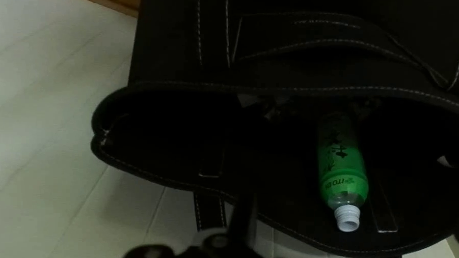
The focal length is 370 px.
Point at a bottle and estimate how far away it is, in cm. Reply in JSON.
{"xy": [341, 166], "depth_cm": 49.6}
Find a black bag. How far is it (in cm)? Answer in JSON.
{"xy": [348, 40], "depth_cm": 39.8}
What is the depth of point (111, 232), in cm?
44.0
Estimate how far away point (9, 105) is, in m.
0.553
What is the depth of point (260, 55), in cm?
39.0
